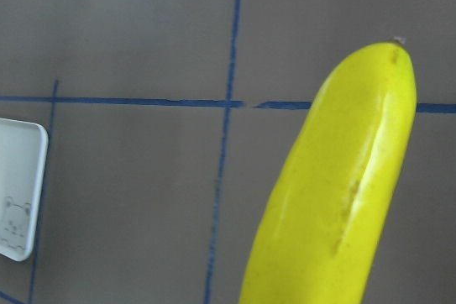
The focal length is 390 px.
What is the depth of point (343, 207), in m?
0.115
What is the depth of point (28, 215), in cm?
75.1
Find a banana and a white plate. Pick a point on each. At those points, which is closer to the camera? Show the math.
Banana: pixel (317, 236), depth ≈ 11.5 cm
White plate: pixel (15, 144), depth ≈ 79.3 cm
Comparison: 11.5 < 79.3
Answer: banana
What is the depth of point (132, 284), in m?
0.607
